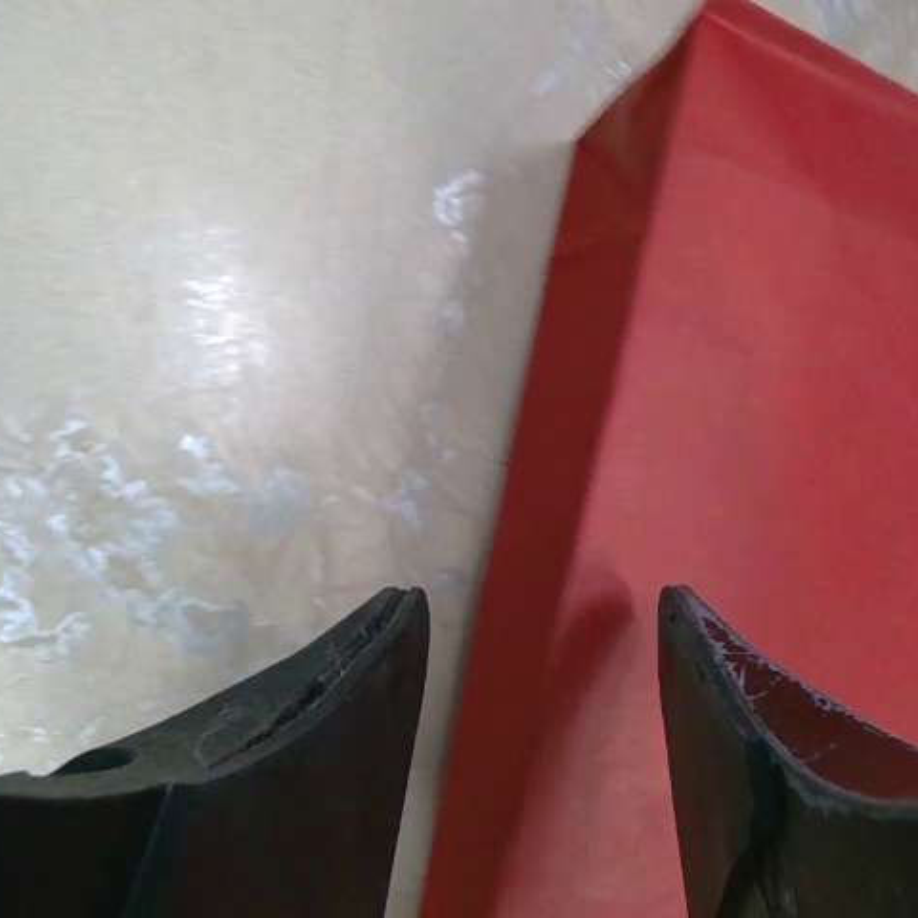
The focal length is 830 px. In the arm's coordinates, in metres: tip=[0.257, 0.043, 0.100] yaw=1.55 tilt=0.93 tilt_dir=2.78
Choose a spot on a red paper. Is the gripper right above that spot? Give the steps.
Red paper: pixel (917, 415)
Going straight down, the gripper lands at: (423, 556)
Offset right in the picture ≈ 0.097 m
Offset up in the picture ≈ 0.037 m
Picture right, in the arm's axes = (cos(yaw), sin(yaw)) = (cos(1.55), sin(1.55)) = (0.021, 1.000)
Picture up, in the arm's axes = (-sin(yaw), cos(yaw)) = (-1.000, 0.021)
Move = offset right · picture right + offset up · picture up = 0.097 · (0.021, 1.000) + 0.037 · (-1.000, 0.021) = (-0.035, 0.098) m
Target = tip + move = (0.257, 0.043) + (-0.035, 0.098) = (0.222, 0.141) m
Distance to move = √((-0.035)² + 0.098²) = 0.104 m
Lined up (within 0.02 m)? 0.104 ≥ 0.02, so no
